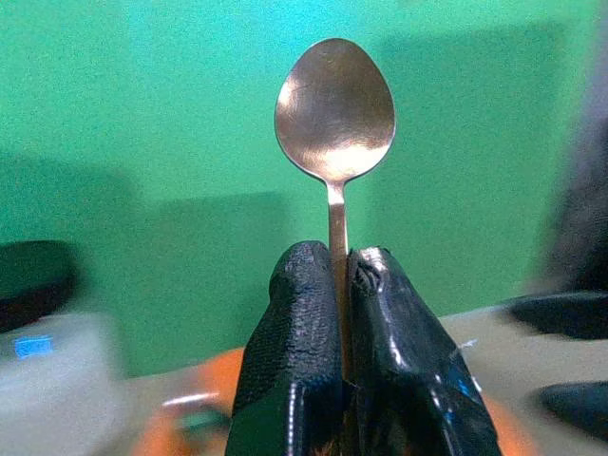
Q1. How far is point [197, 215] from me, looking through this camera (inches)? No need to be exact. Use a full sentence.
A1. From the viewpoint of this photo, point [197, 215] is 13 inches away.

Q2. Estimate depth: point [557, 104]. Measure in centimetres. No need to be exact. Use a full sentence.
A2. Measured from the camera, point [557, 104] is 43 centimetres away.

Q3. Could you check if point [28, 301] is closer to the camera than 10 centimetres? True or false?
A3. False.

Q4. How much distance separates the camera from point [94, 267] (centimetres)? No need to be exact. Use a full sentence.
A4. The range from the camera to point [94, 267] is 33 centimetres.

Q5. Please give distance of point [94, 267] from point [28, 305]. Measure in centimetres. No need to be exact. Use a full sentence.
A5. The actual distance between point [94, 267] and point [28, 305] is close to 10 centimetres.

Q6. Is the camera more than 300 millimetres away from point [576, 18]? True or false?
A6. True.

